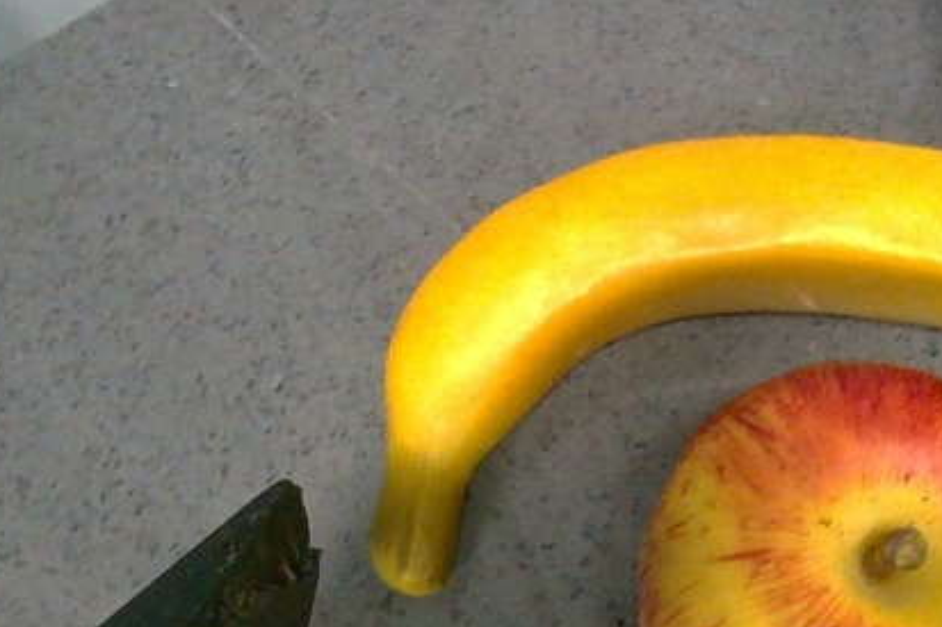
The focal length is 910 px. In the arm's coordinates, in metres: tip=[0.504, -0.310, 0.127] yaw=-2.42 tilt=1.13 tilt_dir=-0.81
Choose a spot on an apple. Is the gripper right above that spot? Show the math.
Apple: pixel (863, 596)
Where the gripper would land: (677, 567)
Gap right in the image ≈ 0.025 m
Gap up in the image ≈ -0.005 m
Image right, in the arm's axes = (cos(yaw), sin(yaw)) = (cos(-2.42), sin(-2.42)) = (-0.751, -0.661)
Image up, in the arm's axes = (-sin(yaw), cos(yaw)) = (0.661, -0.751)
Move = gap right × image right + gap up × image up = 0.025 × (-0.751, -0.661) + (-0.005) × (0.661, -0.751) = (-0.022, -0.013) m
New position = tip + move = (0.504, -0.310) + (-0.022, -0.013) = (0.482, -0.323) m
Length of the move = √((-0.022)² + (-0.013)²) = 0.026 m
Lined up (within 0.02 m)? 0.026 ≥ 0.02, so no
